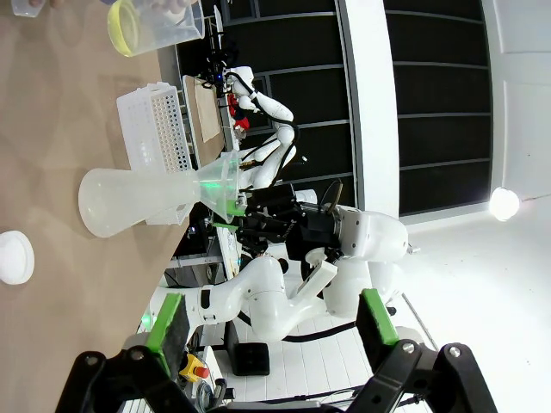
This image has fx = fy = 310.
the spot at pixel (348, 114) depth from viewpoint	4.56 meters
the spot at pixel (402, 126) distance from lens	4.42 meters
the spot at pixel (338, 72) depth	4.28 meters
camera depth of the spot at pixel (298, 209)	0.44 meters
depth gap the spot at pixel (429, 27) vs the spot at pixel (153, 52)	2.97 meters
distance camera to the spot at pixel (420, 77)	4.07 meters
